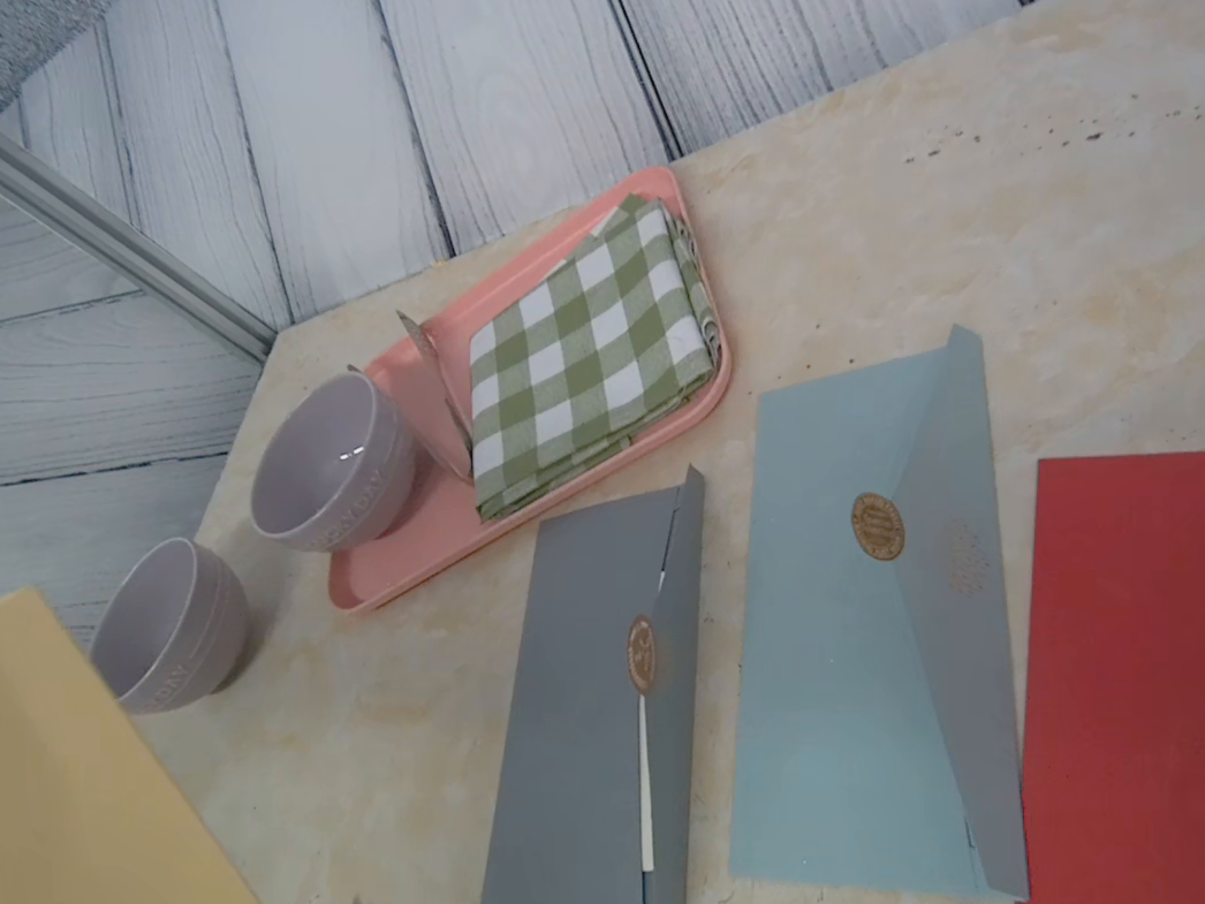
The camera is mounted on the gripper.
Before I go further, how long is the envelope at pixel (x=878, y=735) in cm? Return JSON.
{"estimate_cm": 21.2}
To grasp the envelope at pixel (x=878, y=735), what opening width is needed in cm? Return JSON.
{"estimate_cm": 10.8}
